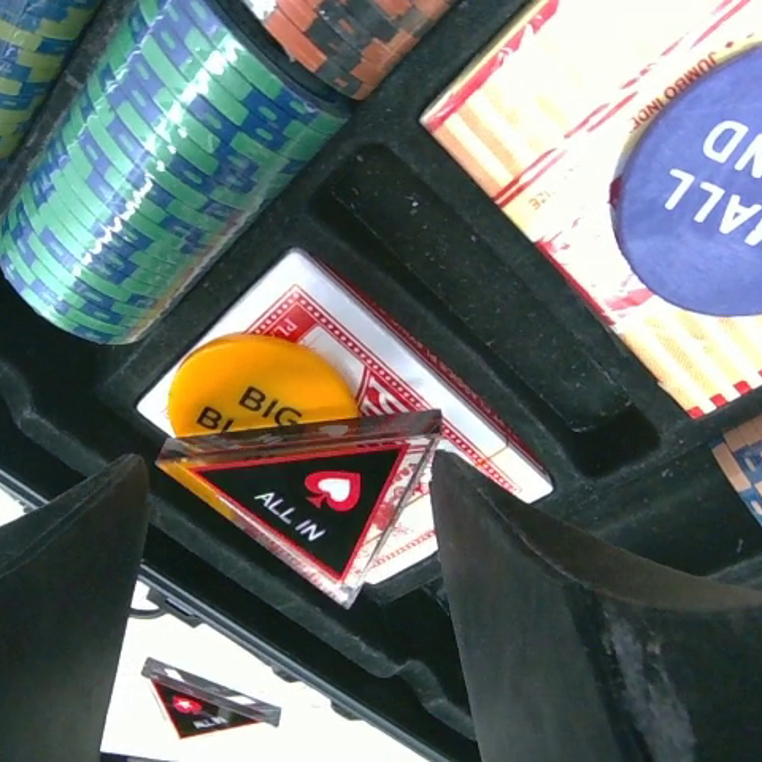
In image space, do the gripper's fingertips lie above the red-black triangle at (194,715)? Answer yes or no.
Yes.
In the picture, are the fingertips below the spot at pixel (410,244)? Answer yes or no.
Yes.
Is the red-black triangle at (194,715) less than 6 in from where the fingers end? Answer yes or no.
No.
